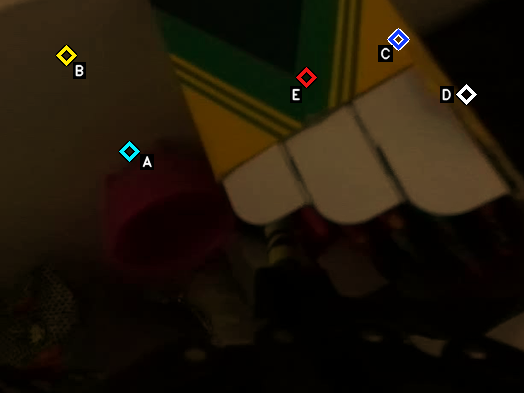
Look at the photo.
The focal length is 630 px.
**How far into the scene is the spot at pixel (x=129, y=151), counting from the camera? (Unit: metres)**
Maybe 0.258 m.

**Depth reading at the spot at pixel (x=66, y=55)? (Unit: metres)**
0.209 m.

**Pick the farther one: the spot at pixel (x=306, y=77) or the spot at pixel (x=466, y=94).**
The farther one is the spot at pixel (x=466, y=94).

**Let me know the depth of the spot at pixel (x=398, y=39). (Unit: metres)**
Estimated at 0.171 m.

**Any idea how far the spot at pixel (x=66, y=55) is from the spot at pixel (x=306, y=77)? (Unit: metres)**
About 0.086 m, straight-line.

